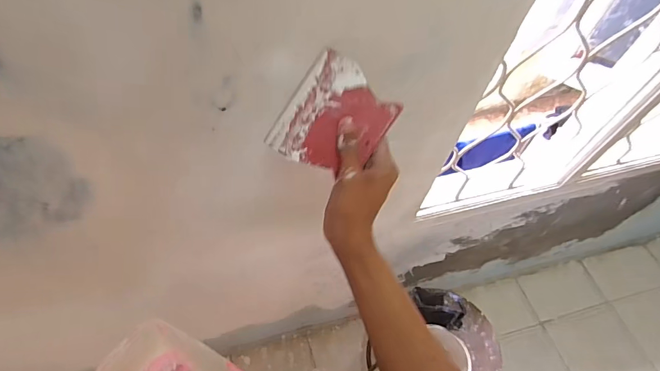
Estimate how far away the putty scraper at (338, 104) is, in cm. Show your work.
Endpoints: (357, 63), (290, 160)
Actual size ≈ 12.9 cm
Apparent size = √((357 - 290)² + (160 - 63)²) = 118 px
Focal length ≈ 400 px
Distance = focal length × actual size / apparent size = 400 × 12.9 / 118 = 43.7 cm
